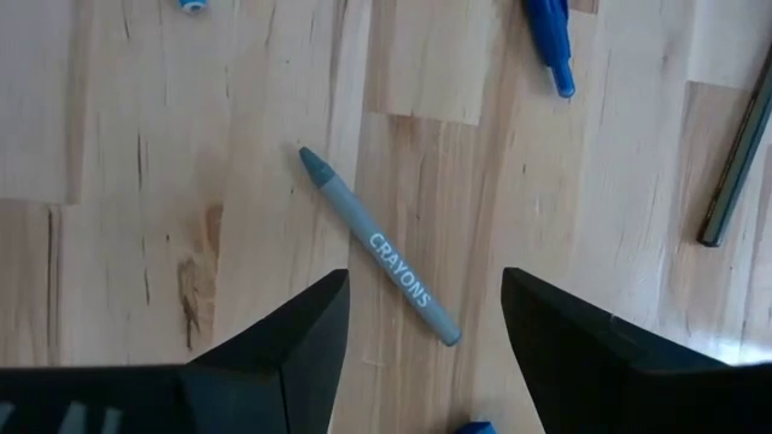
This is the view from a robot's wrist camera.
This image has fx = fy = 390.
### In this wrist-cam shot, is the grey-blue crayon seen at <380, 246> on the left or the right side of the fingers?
Left.

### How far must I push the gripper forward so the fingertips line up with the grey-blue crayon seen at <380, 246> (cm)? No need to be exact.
3 centimeters.

